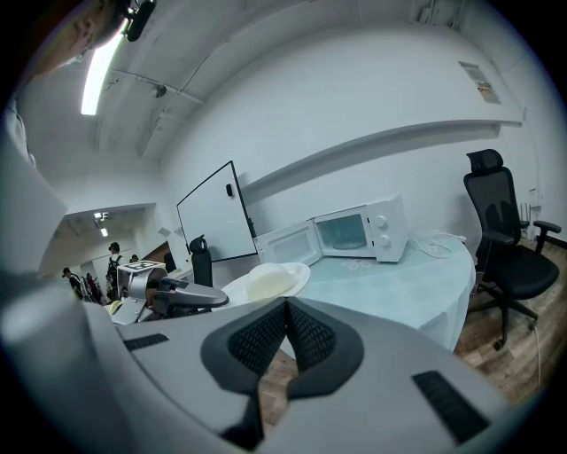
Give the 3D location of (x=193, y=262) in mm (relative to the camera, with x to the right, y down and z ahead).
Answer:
(-1021, 394, 1301)

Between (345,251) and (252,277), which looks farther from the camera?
(345,251)

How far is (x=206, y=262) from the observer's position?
113.8cm

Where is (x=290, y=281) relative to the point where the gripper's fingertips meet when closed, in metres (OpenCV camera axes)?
(0.015, 0.028, 0.087)

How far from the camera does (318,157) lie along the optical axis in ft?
3.515

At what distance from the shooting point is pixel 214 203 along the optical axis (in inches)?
50.35

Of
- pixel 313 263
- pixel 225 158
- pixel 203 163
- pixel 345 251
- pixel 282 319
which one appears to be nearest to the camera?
pixel 282 319

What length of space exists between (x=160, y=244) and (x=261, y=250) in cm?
358.2

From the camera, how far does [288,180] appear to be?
1.259 meters

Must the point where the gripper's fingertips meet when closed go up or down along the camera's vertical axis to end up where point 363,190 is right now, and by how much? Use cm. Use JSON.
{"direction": "up", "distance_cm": 36.8}

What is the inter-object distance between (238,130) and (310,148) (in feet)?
2.806

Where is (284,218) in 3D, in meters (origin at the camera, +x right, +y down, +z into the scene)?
(-0.003, -0.090, 1.330)

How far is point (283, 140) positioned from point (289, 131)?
0.093 meters

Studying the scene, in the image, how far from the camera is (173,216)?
2039 mm

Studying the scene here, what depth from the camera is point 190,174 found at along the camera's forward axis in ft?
5.414

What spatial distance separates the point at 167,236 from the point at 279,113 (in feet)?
9.875

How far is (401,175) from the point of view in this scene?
33.71 inches

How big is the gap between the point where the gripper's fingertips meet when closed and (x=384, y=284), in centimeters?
43.9

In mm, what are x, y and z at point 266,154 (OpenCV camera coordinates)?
(-175, -677, 1147)

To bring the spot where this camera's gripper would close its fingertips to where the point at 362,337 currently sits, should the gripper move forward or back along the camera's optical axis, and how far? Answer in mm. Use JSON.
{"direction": "back", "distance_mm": 58}

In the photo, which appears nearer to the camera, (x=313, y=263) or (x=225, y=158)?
(x=313, y=263)

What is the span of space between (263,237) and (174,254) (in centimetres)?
281.9

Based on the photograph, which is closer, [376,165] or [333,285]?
[333,285]

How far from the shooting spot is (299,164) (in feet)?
3.736

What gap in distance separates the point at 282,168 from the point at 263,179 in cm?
22.9

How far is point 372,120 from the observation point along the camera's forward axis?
756 mm

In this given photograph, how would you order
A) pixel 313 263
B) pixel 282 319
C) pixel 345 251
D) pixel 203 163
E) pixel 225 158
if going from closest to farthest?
1. pixel 282 319
2. pixel 345 251
3. pixel 313 263
4. pixel 225 158
5. pixel 203 163
